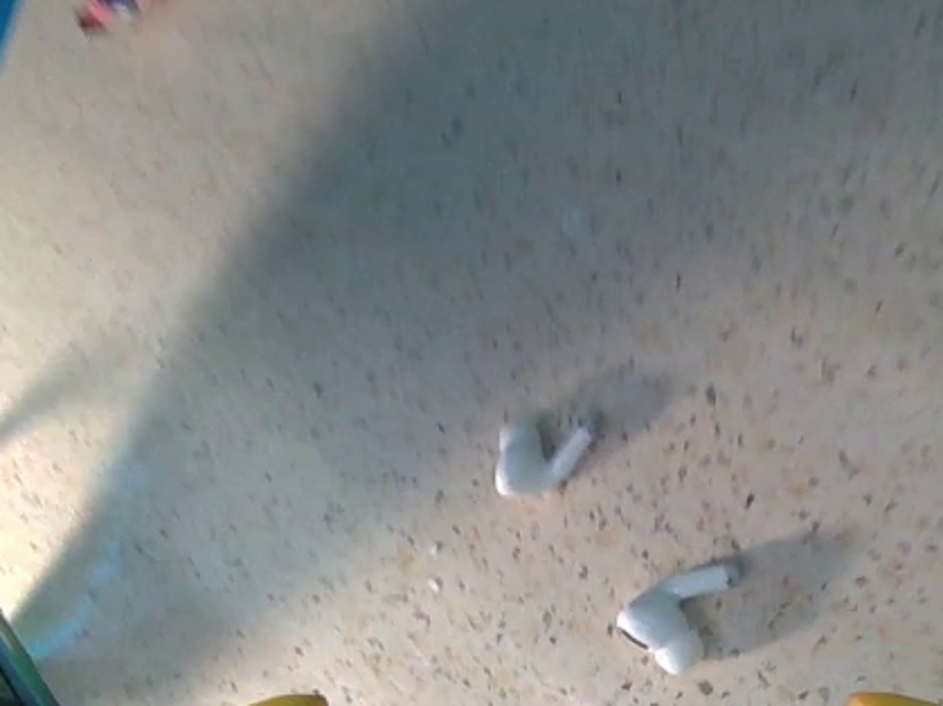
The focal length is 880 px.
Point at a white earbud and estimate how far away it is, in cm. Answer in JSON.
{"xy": [527, 473], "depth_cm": 24.8}
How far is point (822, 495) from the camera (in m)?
0.211
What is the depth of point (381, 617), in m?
0.287
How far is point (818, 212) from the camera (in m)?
0.221
